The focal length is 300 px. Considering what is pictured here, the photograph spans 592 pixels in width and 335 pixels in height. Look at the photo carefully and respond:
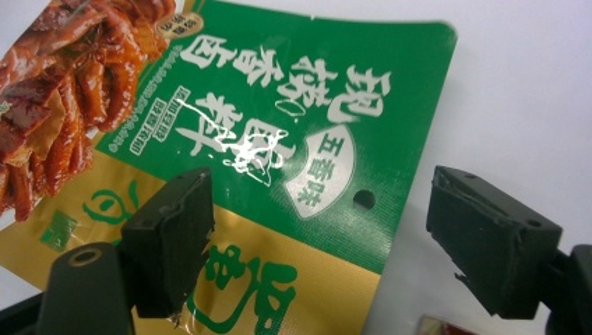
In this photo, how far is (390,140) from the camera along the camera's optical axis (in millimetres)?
117

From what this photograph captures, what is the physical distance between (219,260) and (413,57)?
4.52 inches

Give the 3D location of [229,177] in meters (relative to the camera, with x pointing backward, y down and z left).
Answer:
(-0.125, 0.004, 0.027)

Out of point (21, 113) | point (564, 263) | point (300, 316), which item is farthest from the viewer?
point (21, 113)

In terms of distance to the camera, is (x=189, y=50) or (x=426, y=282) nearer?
(x=426, y=282)

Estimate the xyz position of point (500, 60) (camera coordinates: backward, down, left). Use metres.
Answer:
(-0.143, -0.051, -0.098)

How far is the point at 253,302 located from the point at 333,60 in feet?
0.348

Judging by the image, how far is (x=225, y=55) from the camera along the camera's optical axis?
0.147 metres

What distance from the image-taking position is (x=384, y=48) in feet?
0.441

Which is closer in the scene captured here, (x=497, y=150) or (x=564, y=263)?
(x=564, y=263)

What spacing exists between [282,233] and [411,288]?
2.04 inches

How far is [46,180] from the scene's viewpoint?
0.442ft

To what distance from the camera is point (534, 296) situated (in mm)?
65

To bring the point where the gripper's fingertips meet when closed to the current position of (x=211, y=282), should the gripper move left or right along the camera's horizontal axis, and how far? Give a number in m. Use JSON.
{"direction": "left", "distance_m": 0.040}

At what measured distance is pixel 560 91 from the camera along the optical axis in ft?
0.442

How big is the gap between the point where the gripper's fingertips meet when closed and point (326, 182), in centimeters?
0.6

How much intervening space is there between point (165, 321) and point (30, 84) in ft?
0.458

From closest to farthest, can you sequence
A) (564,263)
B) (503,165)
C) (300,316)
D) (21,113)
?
(564,263) → (300,316) → (503,165) → (21,113)

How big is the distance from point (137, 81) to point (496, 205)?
0.152 meters

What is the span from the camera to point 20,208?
13.3cm

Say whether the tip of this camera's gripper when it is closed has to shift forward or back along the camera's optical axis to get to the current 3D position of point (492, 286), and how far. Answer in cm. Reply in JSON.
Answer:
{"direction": "back", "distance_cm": 4.3}

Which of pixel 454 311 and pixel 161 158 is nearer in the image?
pixel 454 311

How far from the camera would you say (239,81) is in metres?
0.140

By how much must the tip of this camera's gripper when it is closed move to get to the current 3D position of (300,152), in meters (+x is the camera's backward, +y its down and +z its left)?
(-0.012, -0.012, 0.007)

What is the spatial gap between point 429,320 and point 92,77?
18.1 centimetres

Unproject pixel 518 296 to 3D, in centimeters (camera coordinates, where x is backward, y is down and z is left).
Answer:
(-6.5, 2.8, -4.8)

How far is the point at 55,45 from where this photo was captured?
16.5 cm
